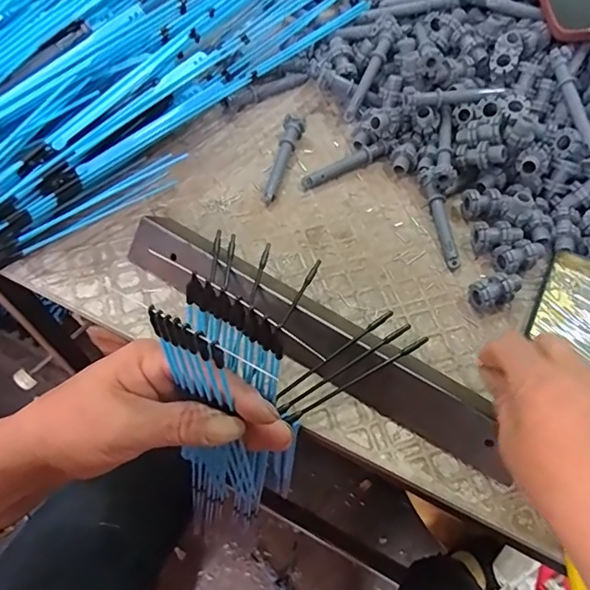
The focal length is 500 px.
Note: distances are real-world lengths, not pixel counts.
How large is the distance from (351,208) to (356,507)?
0.816 metres

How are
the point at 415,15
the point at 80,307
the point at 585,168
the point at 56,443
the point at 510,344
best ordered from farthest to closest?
the point at 415,15
the point at 585,168
the point at 80,307
the point at 510,344
the point at 56,443

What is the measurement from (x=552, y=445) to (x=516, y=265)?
0.183 m

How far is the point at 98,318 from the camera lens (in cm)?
36.8

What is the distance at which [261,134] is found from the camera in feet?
1.562

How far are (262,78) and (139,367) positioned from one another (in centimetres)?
34.4

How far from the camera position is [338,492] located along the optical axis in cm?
103.9

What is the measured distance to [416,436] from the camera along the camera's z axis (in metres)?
0.323

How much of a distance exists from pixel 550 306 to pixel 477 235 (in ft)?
0.257

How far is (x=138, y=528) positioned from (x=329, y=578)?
2.023ft

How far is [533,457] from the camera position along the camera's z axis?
0.233m

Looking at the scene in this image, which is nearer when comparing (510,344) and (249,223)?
(510,344)

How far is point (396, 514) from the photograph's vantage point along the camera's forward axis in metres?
1.021

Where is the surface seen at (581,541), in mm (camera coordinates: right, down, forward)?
(126, 108, 208)

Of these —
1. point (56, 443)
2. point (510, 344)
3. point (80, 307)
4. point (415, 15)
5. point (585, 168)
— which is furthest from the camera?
point (415, 15)

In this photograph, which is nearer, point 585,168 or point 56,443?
point 56,443

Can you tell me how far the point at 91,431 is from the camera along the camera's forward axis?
241 mm

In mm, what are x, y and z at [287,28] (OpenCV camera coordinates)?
(-7, -275, 533)

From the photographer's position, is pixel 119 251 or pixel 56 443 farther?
pixel 119 251

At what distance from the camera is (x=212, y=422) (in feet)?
0.830

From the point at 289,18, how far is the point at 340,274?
31.1 centimetres

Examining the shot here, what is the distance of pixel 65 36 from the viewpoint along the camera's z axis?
0.404m

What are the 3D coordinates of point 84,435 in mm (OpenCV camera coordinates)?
(-101, 68, 242)
